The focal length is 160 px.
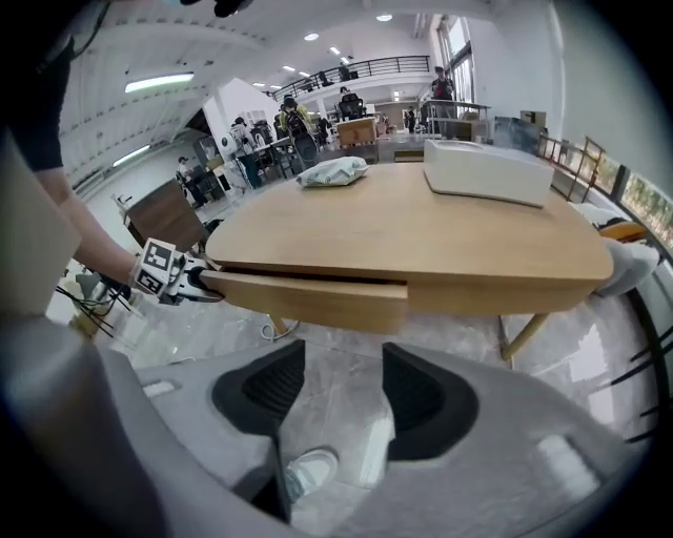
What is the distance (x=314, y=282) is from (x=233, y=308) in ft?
2.755

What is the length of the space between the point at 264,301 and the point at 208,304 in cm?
94.9

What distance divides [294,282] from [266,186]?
358.1cm

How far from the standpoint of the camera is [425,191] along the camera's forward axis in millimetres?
282

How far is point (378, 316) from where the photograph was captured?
190mm

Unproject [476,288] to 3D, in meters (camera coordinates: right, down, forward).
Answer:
(0.174, 0.032, 0.162)

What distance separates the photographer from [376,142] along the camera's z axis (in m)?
2.287

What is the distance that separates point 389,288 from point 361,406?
1.563 ft

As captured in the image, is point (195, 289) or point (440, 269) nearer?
point (440, 269)

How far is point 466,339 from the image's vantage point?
442 mm

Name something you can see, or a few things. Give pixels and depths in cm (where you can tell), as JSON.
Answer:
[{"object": "crumpled pale bag", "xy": [333, 170], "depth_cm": 36.5}, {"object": "wooden coffee table", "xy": [422, 247], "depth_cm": 17.3}, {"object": "grey marble floor", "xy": [590, 351]}, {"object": "flat white box", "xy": [489, 170]}]

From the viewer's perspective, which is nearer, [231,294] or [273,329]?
[231,294]

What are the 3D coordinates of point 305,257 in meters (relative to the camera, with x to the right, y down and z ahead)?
(-0.044, -0.006, 0.202)

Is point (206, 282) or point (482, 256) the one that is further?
point (206, 282)

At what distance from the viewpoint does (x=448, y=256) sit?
0.509 ft

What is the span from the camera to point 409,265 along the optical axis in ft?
0.521

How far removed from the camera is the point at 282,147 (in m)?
2.922

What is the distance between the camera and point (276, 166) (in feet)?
10.771
